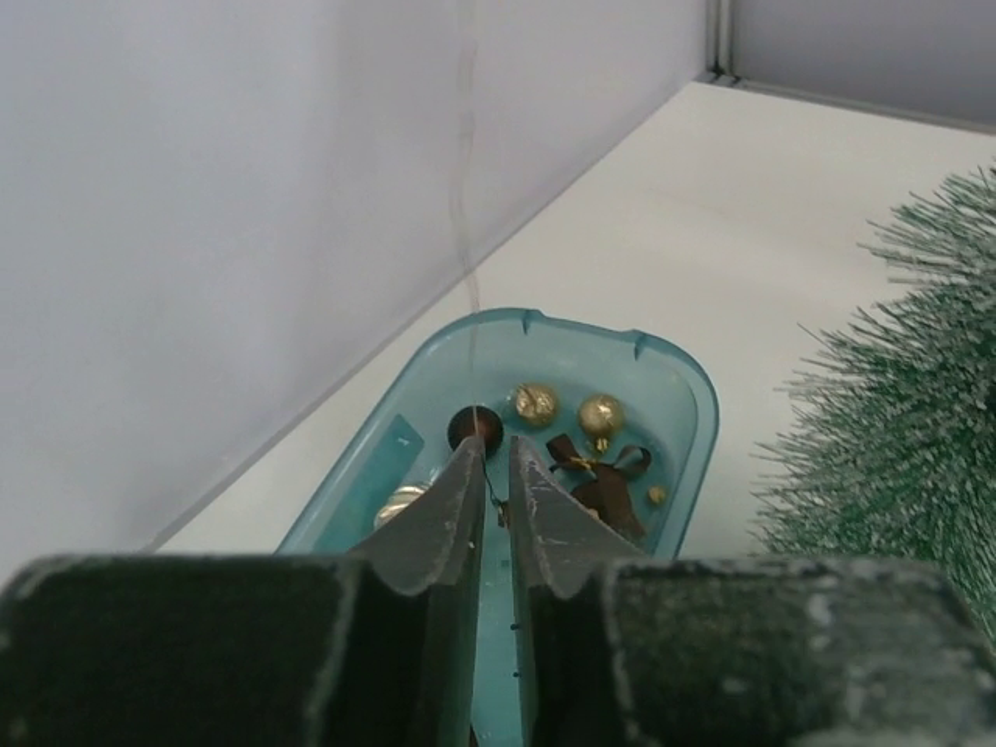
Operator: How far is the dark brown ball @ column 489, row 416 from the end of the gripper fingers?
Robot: roughly 0.363 m
